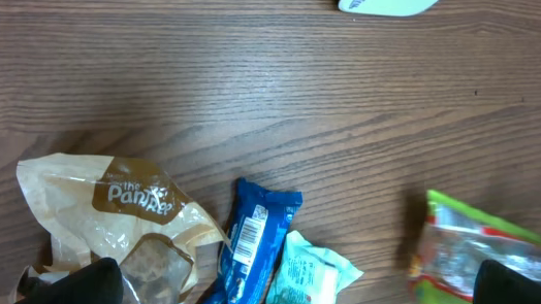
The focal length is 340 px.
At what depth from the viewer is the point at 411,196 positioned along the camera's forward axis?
340mm

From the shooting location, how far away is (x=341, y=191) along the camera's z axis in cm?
32.4

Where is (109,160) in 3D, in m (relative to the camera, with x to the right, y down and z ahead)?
(-0.100, 0.005, 0.216)

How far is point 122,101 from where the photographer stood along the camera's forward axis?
279 millimetres

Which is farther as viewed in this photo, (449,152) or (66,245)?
(449,152)

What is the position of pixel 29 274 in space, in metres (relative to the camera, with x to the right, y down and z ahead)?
(-0.166, 0.085, 0.239)

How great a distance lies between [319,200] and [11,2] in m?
0.289

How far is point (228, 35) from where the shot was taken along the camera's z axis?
0.954ft

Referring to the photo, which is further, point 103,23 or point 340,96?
point 340,96

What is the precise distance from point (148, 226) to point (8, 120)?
133 mm

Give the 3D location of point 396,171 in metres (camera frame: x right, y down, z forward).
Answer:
(0.130, 0.020, 0.334)

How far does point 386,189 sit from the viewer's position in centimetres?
33.4

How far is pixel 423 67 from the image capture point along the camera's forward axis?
13.04 inches

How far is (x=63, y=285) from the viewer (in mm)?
72

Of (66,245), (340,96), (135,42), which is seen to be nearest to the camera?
(66,245)

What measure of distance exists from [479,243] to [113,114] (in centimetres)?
34.4

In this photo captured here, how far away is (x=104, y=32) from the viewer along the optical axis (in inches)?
10.72

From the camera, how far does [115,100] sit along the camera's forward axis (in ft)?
0.910

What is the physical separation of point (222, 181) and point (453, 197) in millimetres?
249

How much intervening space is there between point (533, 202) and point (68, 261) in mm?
485

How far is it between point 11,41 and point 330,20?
0.254 meters

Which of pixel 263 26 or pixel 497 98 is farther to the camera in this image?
pixel 497 98

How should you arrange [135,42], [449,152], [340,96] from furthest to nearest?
[449,152] → [340,96] → [135,42]
